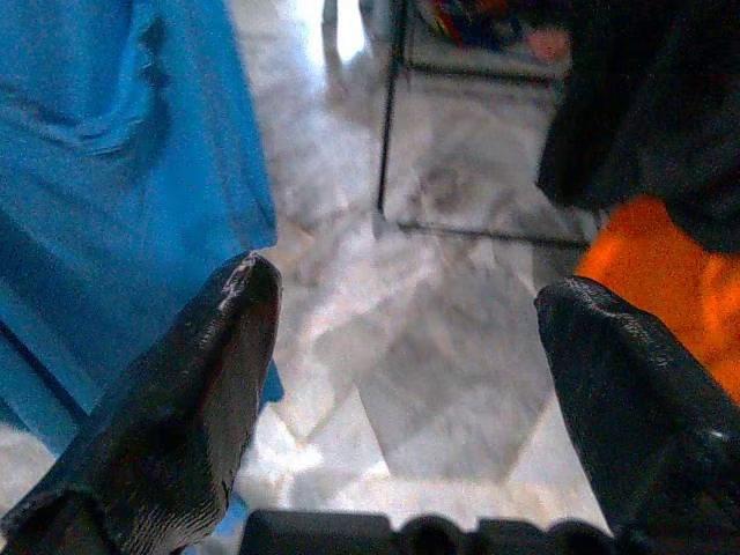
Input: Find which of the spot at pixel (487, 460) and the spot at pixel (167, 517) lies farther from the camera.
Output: The spot at pixel (487, 460), I'd say.
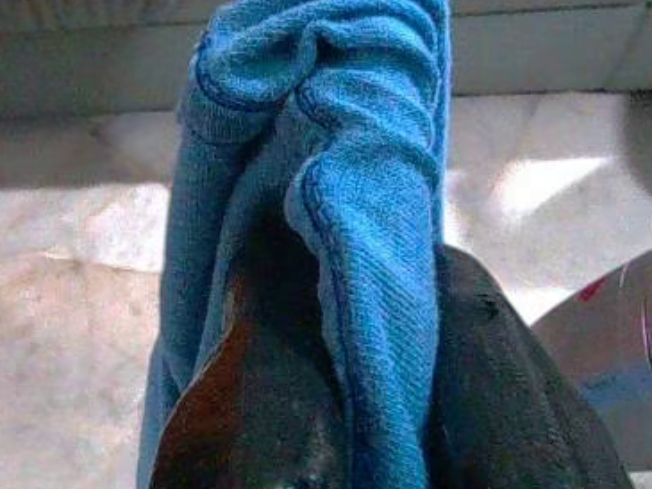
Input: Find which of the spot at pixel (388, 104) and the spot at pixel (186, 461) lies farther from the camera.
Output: The spot at pixel (388, 104), I'd say.
